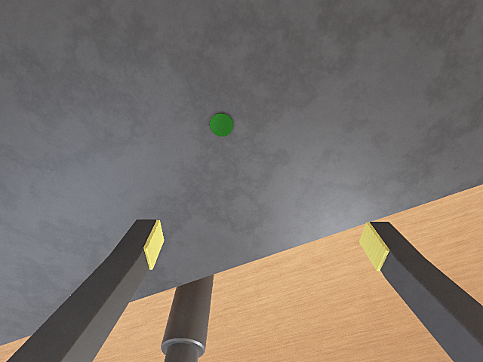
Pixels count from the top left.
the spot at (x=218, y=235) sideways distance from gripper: 0.041 meters to the left.
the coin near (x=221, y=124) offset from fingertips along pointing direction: 0.176 meters.
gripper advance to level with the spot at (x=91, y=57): 0.177 meters.
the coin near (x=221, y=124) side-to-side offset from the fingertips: 0.030 meters to the left.
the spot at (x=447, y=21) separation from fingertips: 0.262 meters.
